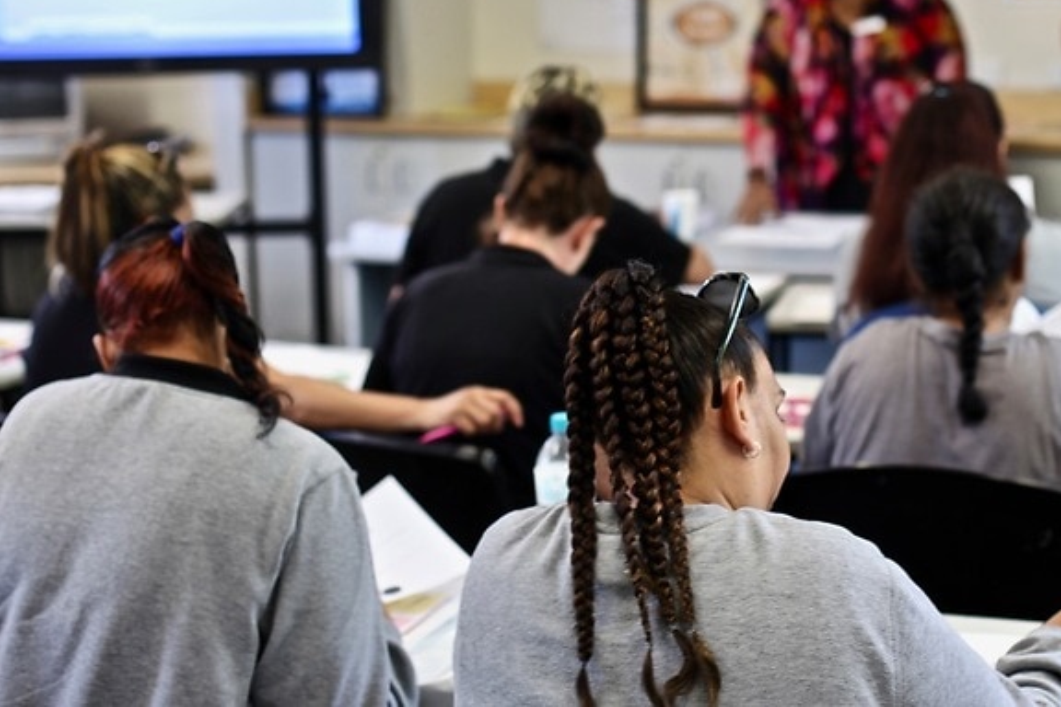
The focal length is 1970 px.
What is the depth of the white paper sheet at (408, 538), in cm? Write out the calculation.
Opposite edges: (389, 475), (422, 591)
Actual size ≈ 16.1 cm
Size in pixels = √((422 - 389)² + (591 - 475)²) = 121 px
Depth = focal length · actual size / size in pixels = 1970 · 16.1 / 121 = 262.1 cm
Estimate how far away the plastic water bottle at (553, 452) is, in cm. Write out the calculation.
Opposite edges: (553, 413), (553, 505)
Actual size ≈ 12.0 cm
Size in pixels = 505 - 413 = 92 px
Depth = focal length · actual size / size in pixels = 1970 · 12.0 / 92 = 257.0 cm
